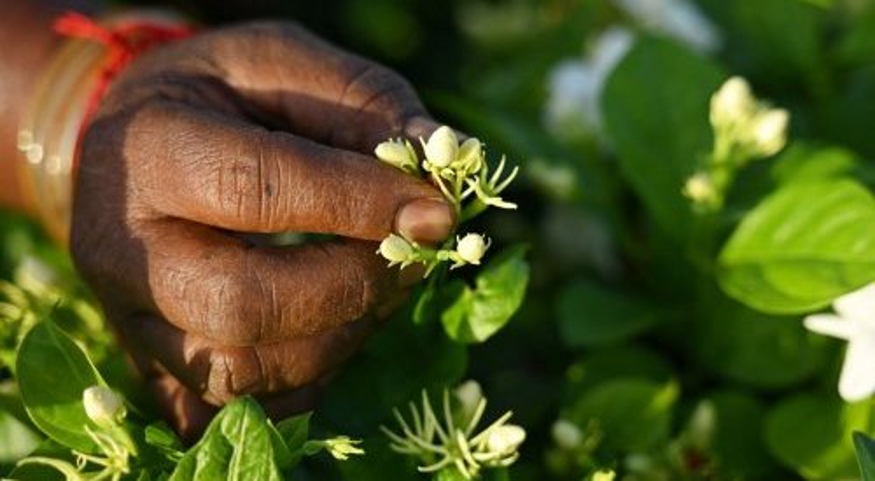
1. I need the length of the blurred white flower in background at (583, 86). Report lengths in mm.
38
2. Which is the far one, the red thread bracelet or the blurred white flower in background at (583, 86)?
blurred white flower in background
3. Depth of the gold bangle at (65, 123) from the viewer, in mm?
503
